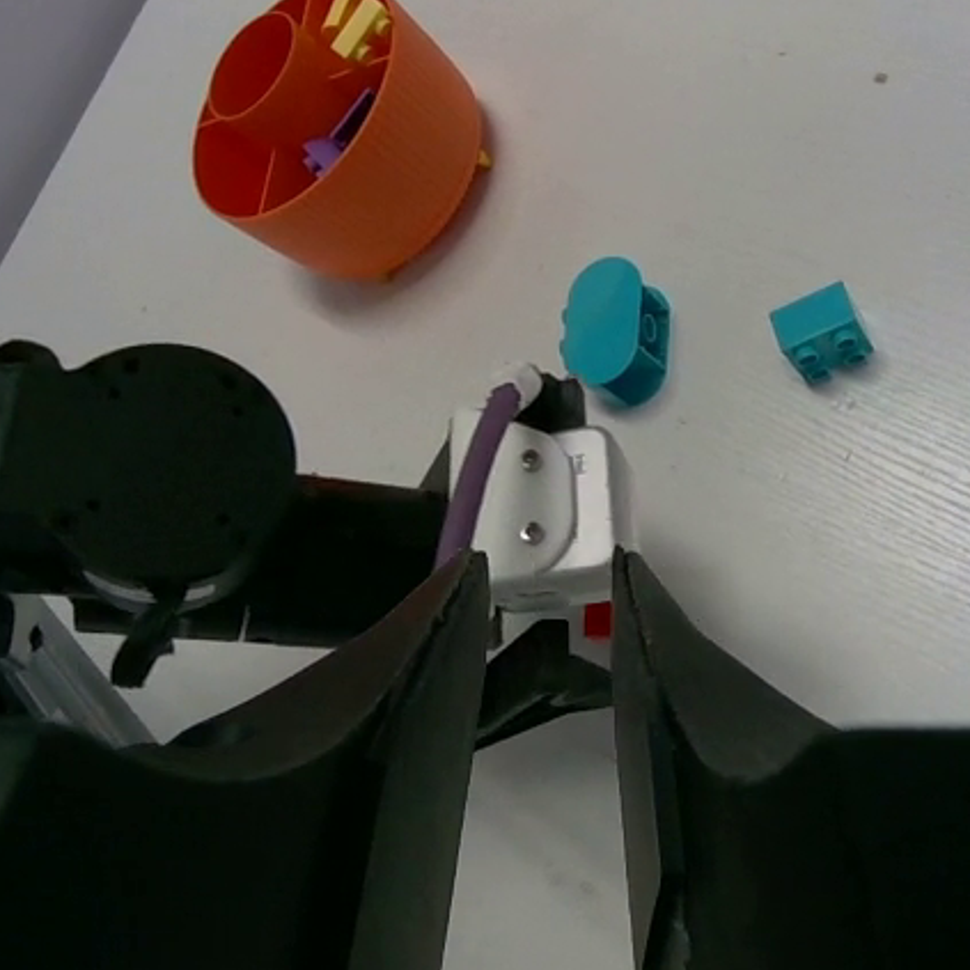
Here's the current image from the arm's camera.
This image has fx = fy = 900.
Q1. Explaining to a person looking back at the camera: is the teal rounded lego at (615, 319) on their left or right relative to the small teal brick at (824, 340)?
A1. Right

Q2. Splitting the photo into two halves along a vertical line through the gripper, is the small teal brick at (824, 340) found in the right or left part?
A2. Right

